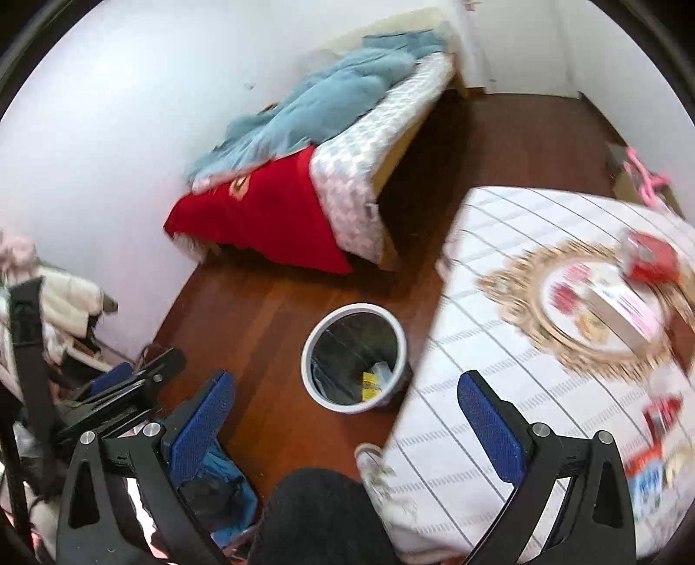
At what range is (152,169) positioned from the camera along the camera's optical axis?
1.31 meters

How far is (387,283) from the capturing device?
3.242 ft

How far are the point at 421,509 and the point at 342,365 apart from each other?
0.52 meters

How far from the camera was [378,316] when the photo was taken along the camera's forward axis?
0.60 m

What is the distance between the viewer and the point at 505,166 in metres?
1.06

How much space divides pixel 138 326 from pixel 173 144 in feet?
4.27

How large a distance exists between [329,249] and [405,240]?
343 mm

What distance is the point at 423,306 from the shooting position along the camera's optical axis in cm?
86.9

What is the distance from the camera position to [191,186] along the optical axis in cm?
137.3

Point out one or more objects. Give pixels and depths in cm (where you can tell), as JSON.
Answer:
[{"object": "table", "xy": [498, 347], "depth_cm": 28.5}, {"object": "red can", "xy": [650, 256]}]

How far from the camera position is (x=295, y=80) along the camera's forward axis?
207.9 cm

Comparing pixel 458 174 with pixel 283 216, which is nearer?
pixel 283 216

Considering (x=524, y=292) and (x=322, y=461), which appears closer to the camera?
(x=524, y=292)

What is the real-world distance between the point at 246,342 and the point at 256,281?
1.185 ft

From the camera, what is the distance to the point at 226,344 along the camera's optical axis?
1.20 metres

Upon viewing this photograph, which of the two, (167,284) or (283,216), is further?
(167,284)

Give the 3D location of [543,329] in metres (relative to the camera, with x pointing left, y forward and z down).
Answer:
(-0.245, 0.266, 0.043)

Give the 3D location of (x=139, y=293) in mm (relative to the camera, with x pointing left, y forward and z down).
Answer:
(1397, 1420, -12)
